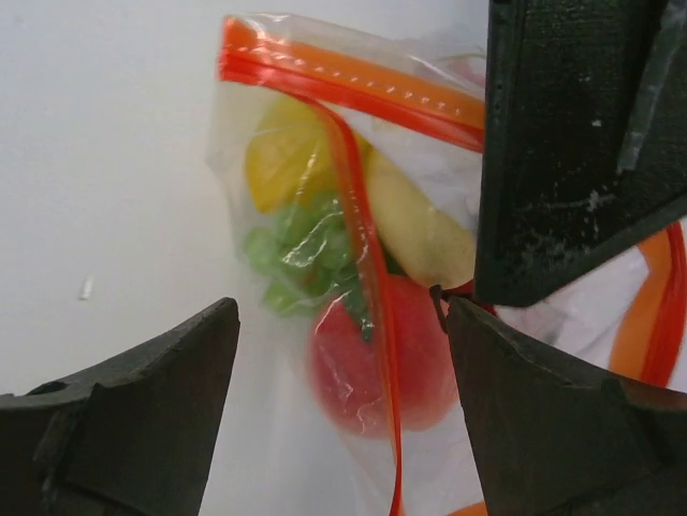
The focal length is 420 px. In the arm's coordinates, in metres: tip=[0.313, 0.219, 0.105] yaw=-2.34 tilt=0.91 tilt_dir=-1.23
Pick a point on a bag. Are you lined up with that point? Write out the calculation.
Bag: pixel (316, 209)
Spot straight below the gripper: (254, 272)
Gap right in the picture ≈ 0.020 m
Gap up in the picture ≈ 0.034 m
Picture right, in the arm's axes = (cos(yaw), sin(yaw)) = (cos(-2.34), sin(-2.34)) = (-0.696, -0.718)
Picture up, in the arm's axes = (-sin(yaw), cos(yaw)) = (0.718, -0.696)
Move = gap right * picture right + gap up * picture up = 0.020 * (-0.696, -0.718) + 0.034 * (0.718, -0.696) = (0.010, -0.038) m
Target = tip + move = (0.313, 0.219) + (0.010, -0.038) = (0.323, 0.181) m
Length of the move = sqrt(0.010^2 + (-0.038)^2) = 0.039 m
Lined up (within 0.02 m)? 0.039 >= 0.02, so no
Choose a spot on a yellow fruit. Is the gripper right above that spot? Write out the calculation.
Yellow fruit: pixel (287, 166)
Spot straight below the gripper: (254, 272)
Gap right in the picture ≈ 0.007 m
Gap up in the picture ≈ 0.055 m
Picture right, in the arm's axes = (cos(yaw), sin(yaw)) = (cos(-2.34), sin(-2.34)) = (-0.696, -0.718)
Picture up, in the arm's axes = (-sin(yaw), cos(yaw)) = (0.718, -0.696)
Move = gap right * picture right + gap up * picture up = 0.007 * (-0.696, -0.718) + 0.055 * (0.718, -0.696) = (0.035, -0.043) m
Target = tip + move = (0.313, 0.219) + (0.035, -0.043) = (0.348, 0.176) m
Length of the move = sqrt(0.035^2 + (-0.043)^2) = 0.055 m
Lined up (within 0.02 m)? 0.055 >= 0.02, so no
